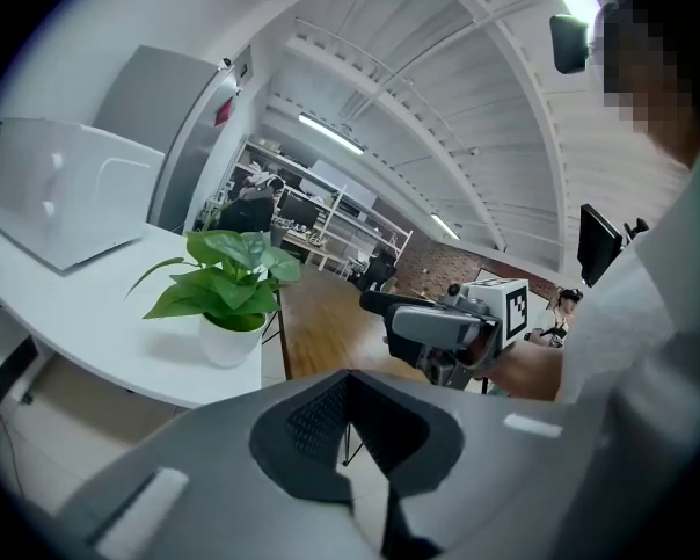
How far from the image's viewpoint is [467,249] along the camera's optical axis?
171.89 inches

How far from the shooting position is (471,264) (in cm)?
418.5

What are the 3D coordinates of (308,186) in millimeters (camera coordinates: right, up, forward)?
(-904, 2099, 3621)

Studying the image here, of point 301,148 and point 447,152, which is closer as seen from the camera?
point 447,152

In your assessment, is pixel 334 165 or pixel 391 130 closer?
pixel 391 130

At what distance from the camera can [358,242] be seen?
5102 mm

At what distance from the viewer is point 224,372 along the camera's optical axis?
0.659ft

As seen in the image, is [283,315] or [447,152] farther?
[447,152]

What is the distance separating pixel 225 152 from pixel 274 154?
822 mm

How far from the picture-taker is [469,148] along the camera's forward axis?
1795 millimetres

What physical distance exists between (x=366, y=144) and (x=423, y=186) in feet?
4.989

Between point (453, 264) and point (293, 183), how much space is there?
460.8cm

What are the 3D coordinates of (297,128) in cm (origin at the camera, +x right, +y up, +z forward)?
(-103.7, 306.9, 285.4)

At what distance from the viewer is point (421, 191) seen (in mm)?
3875

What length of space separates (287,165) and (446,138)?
2.602m

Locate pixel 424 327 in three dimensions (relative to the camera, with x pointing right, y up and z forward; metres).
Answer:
(0.062, -0.039, 0.137)

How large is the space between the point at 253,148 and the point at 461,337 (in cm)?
366.7

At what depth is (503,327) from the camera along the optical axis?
0.466 ft

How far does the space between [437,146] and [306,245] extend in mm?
2350

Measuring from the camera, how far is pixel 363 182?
12.735 feet

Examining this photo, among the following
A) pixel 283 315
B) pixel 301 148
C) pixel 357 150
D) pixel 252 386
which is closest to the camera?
pixel 252 386

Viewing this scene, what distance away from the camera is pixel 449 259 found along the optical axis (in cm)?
476.8

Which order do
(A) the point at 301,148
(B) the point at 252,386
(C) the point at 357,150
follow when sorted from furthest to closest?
1. (A) the point at 301,148
2. (C) the point at 357,150
3. (B) the point at 252,386
